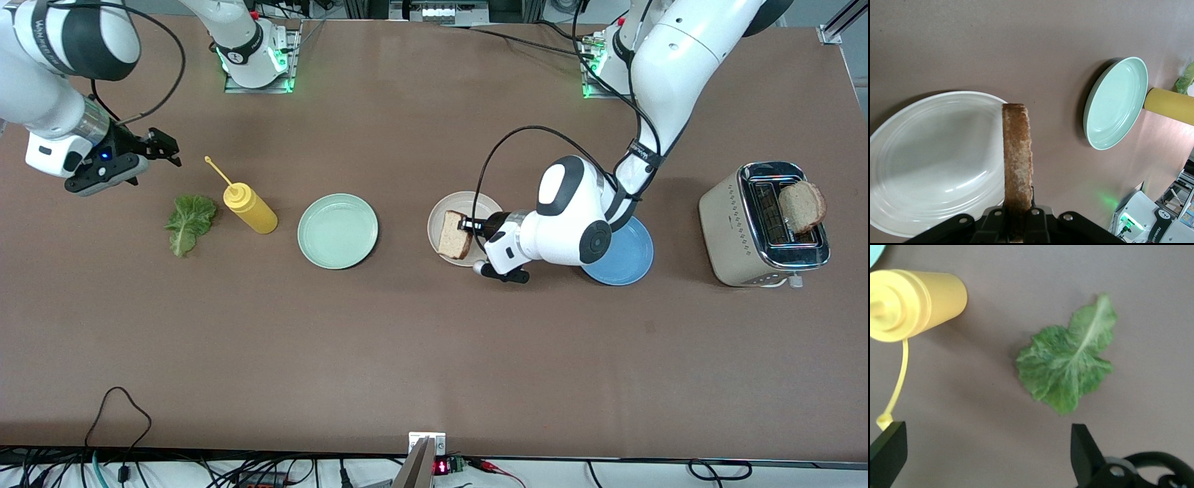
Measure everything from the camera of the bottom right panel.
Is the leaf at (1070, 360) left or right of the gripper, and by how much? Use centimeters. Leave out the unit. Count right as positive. +9.4
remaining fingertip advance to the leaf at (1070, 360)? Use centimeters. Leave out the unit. 21.4
